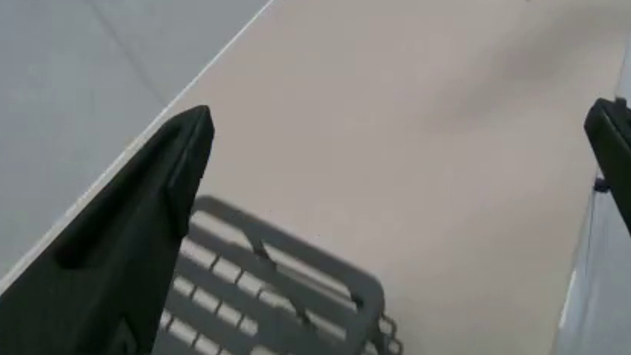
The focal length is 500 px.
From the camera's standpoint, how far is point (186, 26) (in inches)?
27.75

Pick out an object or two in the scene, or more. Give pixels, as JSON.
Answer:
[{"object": "rack", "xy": [278, 311]}]

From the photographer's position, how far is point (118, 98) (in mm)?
651

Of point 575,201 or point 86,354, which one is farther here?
point 575,201

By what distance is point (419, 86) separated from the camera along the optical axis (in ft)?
1.963

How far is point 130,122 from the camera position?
677 millimetres

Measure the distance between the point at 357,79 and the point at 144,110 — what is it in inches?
11.44

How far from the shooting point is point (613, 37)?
0.546 m

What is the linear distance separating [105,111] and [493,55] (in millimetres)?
487

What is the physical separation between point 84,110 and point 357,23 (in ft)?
1.272

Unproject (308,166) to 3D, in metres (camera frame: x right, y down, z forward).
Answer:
(-0.007, -0.012, 0.566)

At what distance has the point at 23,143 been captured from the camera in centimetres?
56.9

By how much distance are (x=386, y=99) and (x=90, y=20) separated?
1.163 feet

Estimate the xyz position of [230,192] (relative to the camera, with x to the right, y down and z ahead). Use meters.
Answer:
(-0.094, 0.017, 0.578)

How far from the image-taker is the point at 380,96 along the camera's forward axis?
608mm

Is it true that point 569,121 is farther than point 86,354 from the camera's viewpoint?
Yes

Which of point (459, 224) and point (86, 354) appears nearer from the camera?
point (86, 354)

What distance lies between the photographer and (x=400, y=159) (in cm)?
52.7
